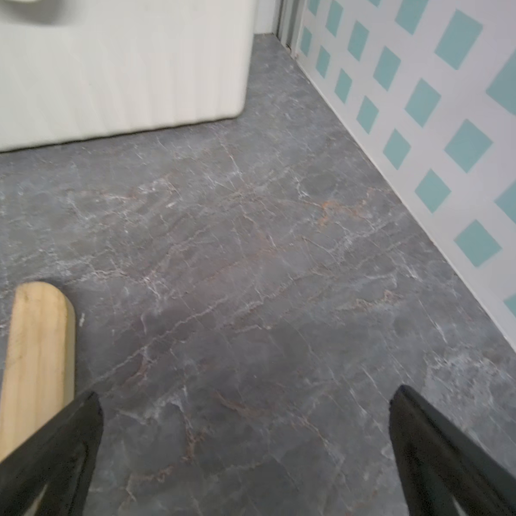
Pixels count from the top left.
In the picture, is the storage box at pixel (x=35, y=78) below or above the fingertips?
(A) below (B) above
(B) above
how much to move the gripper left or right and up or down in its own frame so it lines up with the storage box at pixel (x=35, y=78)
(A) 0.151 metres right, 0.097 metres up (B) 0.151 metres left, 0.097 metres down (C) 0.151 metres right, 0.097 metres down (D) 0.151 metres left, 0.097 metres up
(D) 0.151 metres left, 0.097 metres up
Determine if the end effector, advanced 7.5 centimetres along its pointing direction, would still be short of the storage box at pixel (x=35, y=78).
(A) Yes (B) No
(A) Yes
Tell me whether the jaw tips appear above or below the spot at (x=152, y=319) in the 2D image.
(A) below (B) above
(A) below
